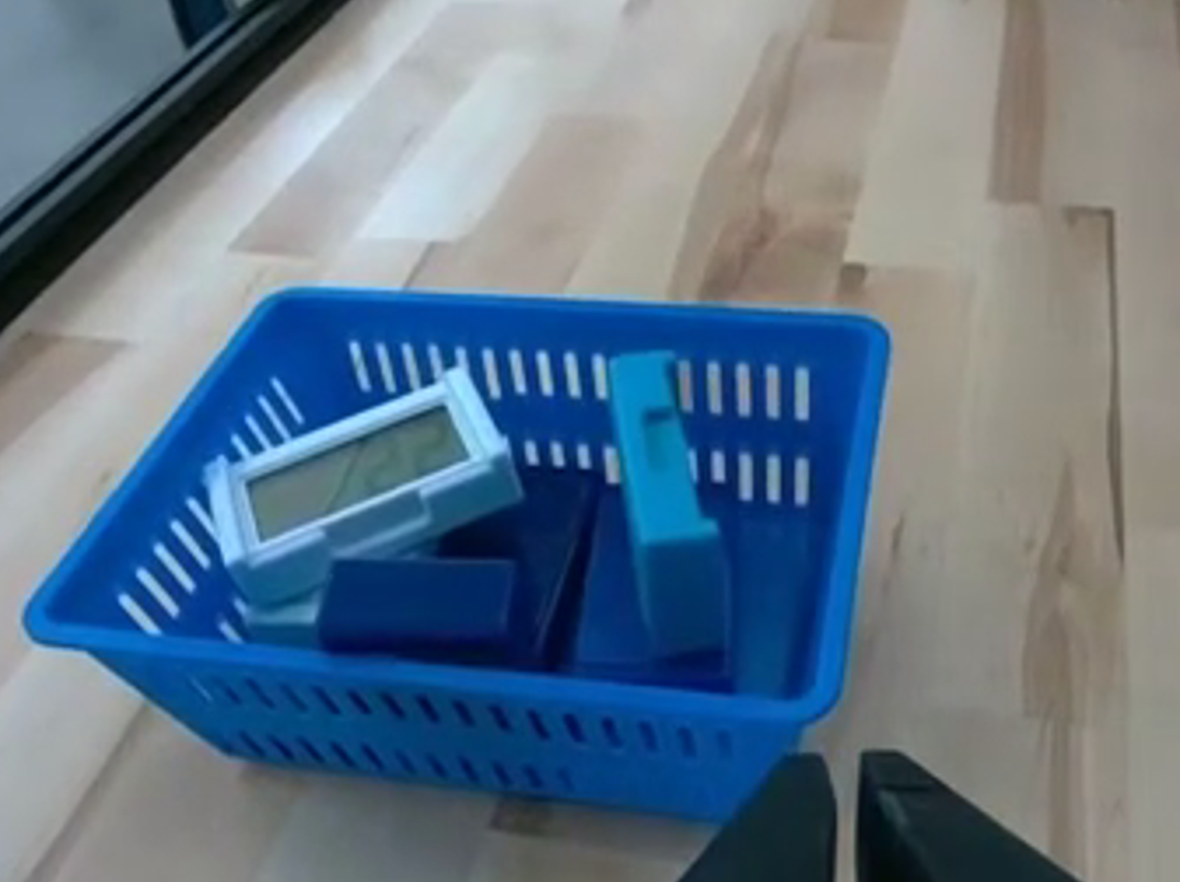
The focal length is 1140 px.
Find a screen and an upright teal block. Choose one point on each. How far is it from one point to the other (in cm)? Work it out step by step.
Screen: at (358, 477), depth ≈ 25.0 cm
Upright teal block: at (660, 502), depth ≈ 22.8 cm
Offset across the image ≈ 6.8 cm
Depth offset = 25.0 - 22.8 = 2.2 cm
Total distance = √(offset across the image² + depth offset²) = √(6.8² + 2.2²) = 7.1 cm
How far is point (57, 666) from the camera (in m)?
0.279
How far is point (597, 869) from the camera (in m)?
0.235
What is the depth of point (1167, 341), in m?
0.339
